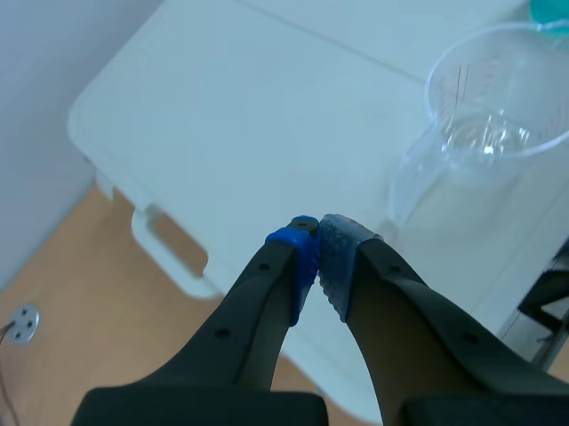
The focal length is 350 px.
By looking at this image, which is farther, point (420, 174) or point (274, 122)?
point (274, 122)

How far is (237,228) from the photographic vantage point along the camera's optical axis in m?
0.34

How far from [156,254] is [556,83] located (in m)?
0.41

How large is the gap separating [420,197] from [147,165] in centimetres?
29.2

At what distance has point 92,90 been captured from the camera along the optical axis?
46.8 cm

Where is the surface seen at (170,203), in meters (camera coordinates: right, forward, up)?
(-0.123, 0.367, 0.017)

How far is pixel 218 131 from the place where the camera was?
15.20 inches

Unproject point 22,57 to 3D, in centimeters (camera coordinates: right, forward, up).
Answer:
(-38.5, 50.3, 23.7)

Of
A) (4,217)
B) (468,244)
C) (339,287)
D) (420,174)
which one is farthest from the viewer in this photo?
(4,217)

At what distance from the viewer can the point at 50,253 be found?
0.68 meters

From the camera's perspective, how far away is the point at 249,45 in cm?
42.0

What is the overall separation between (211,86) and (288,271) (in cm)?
37.1

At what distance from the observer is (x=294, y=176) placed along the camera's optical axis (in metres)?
0.34

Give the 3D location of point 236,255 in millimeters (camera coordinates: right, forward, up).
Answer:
(-48, 325, -33)

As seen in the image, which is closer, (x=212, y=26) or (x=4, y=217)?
(x=212, y=26)

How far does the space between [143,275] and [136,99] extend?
0.30 meters

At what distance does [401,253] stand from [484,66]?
201mm

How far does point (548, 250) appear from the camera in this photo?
25.9 cm

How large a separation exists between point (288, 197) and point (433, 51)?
209mm

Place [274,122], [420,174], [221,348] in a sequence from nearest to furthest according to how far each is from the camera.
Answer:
[221,348], [420,174], [274,122]

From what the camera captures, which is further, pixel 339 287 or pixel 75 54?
pixel 75 54

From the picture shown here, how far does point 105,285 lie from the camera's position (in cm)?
61.6

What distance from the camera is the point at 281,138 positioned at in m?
0.36
